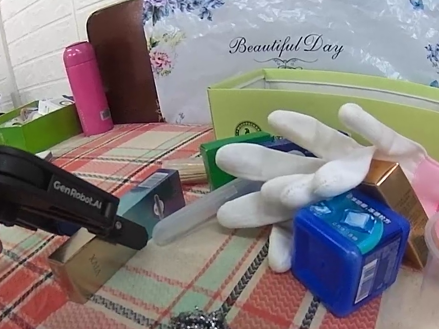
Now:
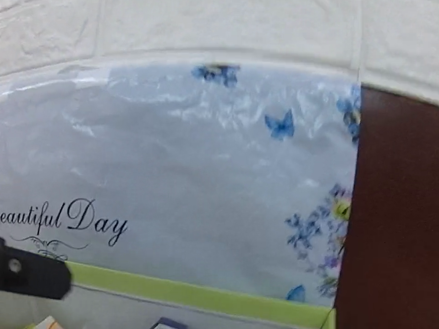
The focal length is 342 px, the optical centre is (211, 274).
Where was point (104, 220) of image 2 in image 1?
[329, 45]
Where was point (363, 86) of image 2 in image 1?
out of view
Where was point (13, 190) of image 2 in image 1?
[260, 31]
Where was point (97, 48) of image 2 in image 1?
out of view
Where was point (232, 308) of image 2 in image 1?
[403, 90]
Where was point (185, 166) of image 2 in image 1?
[373, 19]
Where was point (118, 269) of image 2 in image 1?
[337, 71]
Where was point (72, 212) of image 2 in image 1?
[307, 41]
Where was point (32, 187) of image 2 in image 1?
[277, 29]
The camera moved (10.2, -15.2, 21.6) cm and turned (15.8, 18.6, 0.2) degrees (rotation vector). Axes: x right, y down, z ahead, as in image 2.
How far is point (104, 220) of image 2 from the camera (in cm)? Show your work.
Same point in image 1: (329, 45)
Lens distortion: too large to triangulate
Depth by eye ≈ 24.8 cm
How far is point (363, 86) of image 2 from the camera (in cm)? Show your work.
Same point in image 1: out of view, so can't triangulate
Depth by eye ≈ 17.4 cm
